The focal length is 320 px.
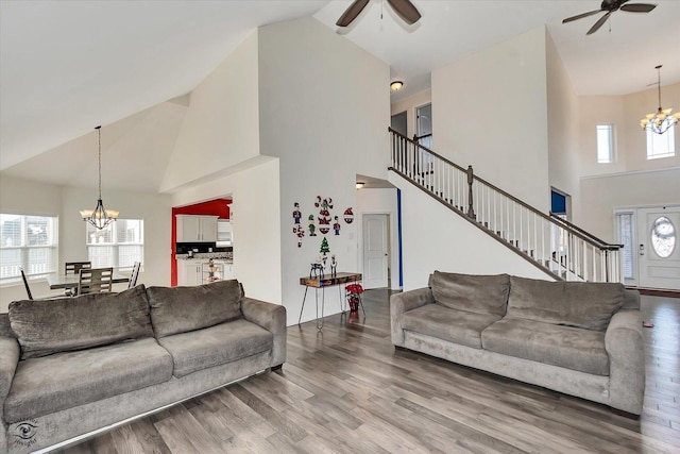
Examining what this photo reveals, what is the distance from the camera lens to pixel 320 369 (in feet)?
10.9

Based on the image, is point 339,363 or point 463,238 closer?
point 339,363

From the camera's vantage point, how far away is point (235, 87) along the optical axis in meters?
5.29

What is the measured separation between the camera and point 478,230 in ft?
18.1

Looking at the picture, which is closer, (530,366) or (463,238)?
(530,366)

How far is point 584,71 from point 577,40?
173 cm

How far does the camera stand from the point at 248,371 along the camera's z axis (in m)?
3.04

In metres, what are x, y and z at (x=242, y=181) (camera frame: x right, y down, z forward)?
(-1.76, -0.83, 5.85)

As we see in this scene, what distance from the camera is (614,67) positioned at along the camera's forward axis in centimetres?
715

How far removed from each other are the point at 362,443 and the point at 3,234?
7.56 m

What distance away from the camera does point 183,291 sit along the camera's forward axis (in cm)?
328

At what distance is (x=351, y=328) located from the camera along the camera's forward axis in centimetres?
477

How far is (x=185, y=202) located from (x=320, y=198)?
14.8ft

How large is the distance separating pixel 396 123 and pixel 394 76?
1964mm

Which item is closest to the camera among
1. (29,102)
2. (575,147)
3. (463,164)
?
(29,102)

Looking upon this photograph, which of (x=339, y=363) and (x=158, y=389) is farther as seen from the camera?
(x=339, y=363)

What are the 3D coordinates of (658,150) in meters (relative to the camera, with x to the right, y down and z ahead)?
(8.14, -1.96, 8.24)

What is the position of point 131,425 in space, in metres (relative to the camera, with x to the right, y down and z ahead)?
(-1.56, 1.48, 2.40)

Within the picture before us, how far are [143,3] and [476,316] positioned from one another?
167 inches

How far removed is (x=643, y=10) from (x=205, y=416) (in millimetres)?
6473

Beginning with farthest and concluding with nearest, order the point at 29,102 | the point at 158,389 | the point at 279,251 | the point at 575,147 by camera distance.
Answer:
the point at 575,147 → the point at 279,251 → the point at 29,102 → the point at 158,389

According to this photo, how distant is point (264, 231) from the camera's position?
17.4ft

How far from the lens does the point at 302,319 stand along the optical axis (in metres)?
5.17
